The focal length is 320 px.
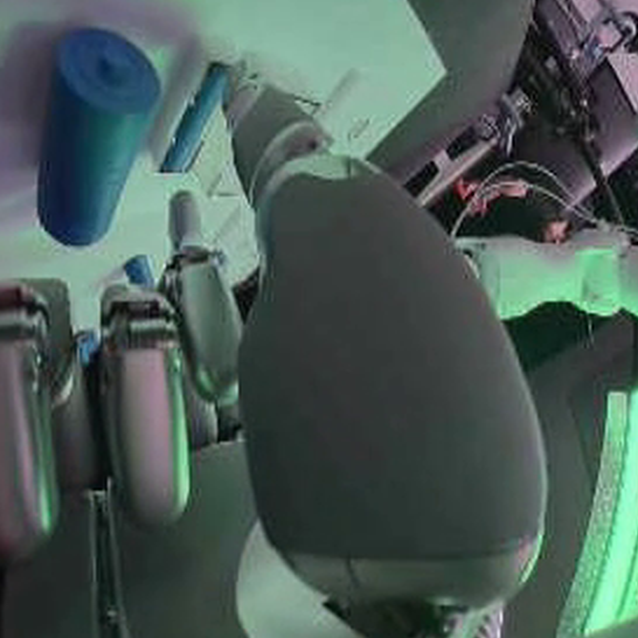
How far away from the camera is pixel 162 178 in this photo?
14.3 cm

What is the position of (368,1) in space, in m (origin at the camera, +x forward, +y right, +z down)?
(0.130, 0.031, -0.130)

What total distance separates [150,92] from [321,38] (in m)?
0.100

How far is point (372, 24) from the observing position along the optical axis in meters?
0.148

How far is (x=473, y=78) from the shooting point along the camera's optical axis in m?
0.349

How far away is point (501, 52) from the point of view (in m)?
0.337

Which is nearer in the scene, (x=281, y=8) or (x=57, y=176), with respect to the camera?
(x=57, y=176)

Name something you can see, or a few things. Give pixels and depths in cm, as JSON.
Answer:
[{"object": "short cylinder", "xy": [89, 129], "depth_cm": 6.3}]

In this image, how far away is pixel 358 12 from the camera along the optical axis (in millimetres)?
134

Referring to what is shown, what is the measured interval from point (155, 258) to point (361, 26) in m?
0.182

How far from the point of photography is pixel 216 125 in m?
0.130

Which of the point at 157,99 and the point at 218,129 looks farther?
the point at 218,129

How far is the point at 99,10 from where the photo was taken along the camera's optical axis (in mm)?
59

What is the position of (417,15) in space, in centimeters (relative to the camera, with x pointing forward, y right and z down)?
(16.5, 7.3, -15.6)

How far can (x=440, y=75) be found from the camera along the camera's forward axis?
0.897ft

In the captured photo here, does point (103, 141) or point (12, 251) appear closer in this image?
point (103, 141)

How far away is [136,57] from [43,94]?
0.117 ft

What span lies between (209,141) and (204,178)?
2.4 centimetres
